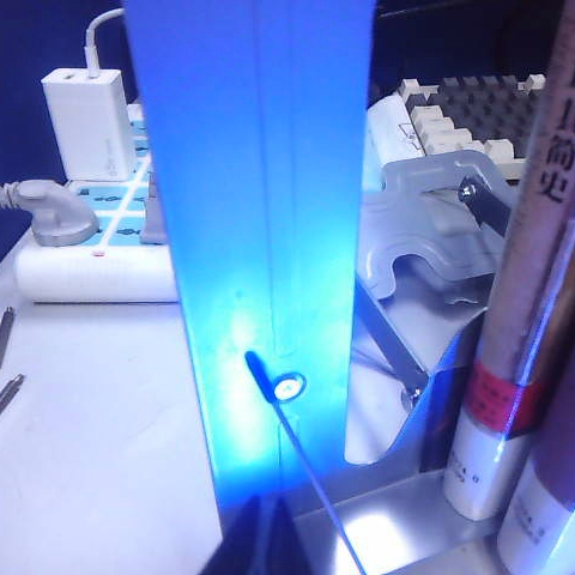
The left/right displacement of the power strip located at column 83, row 258 relative to the tool tip is 5.0 inches left.
Relative to where the gripper currently aims, the blue bookend located at column 262, row 216 lies 0.1 inches left and 1.7 inches up.
Projected onto the approach axis, the distance from the fingertips to the power strip located at column 83, row 258 comes to 8.3 inches.
Depth-wise, along the approach, the blue bookend located at column 262, row 216 lies in front of the fingers by 1.1 inches.
